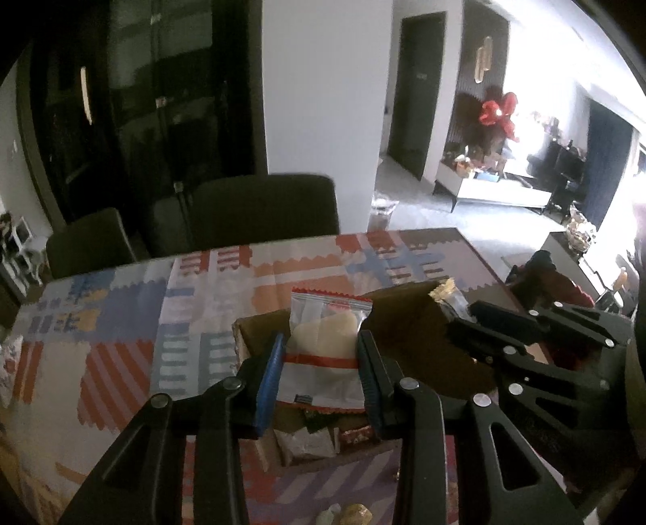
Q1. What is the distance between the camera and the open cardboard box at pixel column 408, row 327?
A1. It's roughly 328 mm from the lens.

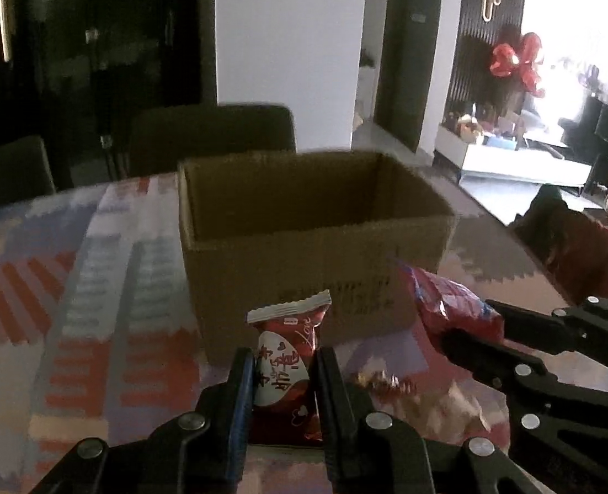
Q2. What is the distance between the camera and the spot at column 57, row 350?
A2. It's roughly 296 mm from the lens.

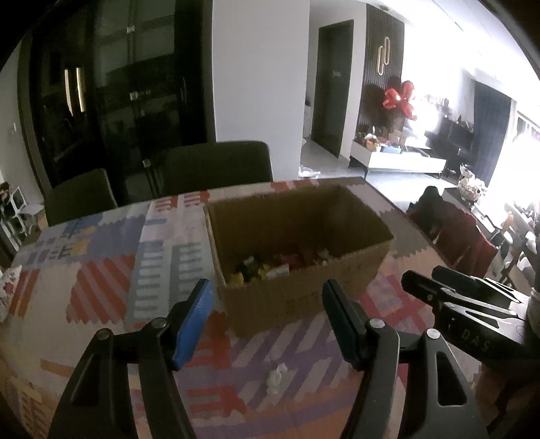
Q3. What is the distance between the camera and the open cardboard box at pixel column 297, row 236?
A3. It's roughly 387 mm from the lens.

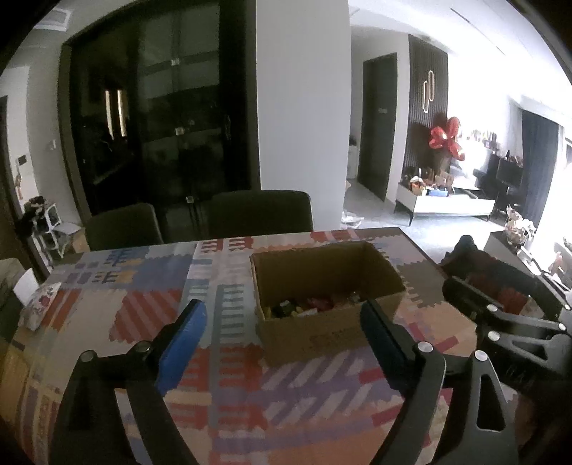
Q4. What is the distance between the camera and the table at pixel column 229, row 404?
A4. It's roughly 288 mm from the lens.

